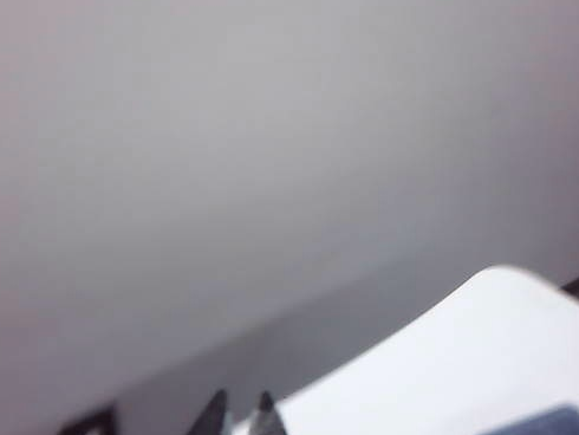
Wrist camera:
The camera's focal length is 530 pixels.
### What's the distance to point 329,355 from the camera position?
1136 mm

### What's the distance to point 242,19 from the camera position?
691 mm

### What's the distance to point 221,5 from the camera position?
666 mm

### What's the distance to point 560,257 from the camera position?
1564 mm

